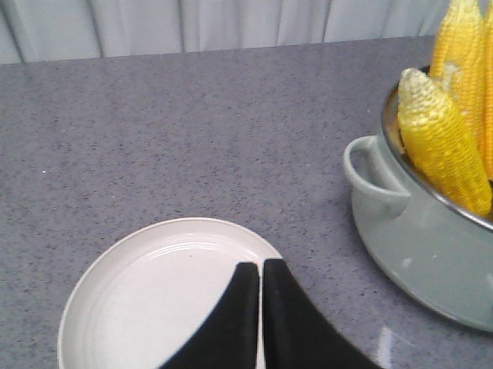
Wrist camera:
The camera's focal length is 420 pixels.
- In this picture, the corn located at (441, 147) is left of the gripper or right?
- Confirmed: right.
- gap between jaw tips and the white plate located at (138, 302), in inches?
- Distance is 10.9 inches.
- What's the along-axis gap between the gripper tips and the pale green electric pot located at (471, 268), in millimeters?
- I'd say 159 millimeters.
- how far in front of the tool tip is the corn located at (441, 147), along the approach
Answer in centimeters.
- The corn located at (441, 147) is 18.4 centimeters ahead.
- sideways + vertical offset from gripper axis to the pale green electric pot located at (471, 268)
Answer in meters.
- It's 0.156 meters to the right and 0.098 meters down in the gripper's frame.
